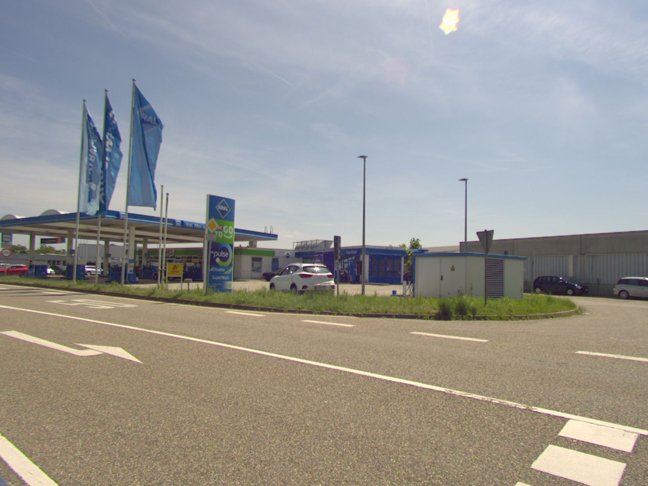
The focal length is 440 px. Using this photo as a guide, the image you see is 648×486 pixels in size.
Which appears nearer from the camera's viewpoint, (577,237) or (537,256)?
(577,237)

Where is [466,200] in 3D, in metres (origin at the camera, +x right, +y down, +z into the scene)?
(7.51, -2.20, 23.09)

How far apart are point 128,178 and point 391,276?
101 ft

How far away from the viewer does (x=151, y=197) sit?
69.0 feet

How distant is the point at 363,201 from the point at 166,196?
8699 millimetres

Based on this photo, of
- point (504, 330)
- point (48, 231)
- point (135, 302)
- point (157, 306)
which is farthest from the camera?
point (48, 231)

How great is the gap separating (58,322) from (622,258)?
35.5m

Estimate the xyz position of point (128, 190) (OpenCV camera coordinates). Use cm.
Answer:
(-939, -242, 2082)

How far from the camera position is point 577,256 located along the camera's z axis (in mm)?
34664

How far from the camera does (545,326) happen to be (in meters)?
11.7

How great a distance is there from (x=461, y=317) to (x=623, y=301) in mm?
23584

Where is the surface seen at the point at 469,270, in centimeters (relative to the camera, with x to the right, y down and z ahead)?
(550, 100, 1643)

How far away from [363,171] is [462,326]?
9909 millimetres

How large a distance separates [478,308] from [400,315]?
8.77 feet

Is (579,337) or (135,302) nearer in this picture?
(579,337)

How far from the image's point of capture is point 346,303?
13.8 meters

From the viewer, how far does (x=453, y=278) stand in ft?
55.8

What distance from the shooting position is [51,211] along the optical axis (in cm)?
3833

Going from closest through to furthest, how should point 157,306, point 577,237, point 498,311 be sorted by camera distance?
point 498,311
point 157,306
point 577,237

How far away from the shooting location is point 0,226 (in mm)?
42984

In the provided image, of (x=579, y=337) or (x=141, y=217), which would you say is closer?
(x=579, y=337)

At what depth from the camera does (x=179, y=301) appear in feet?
49.3

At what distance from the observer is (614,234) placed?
32.3 metres
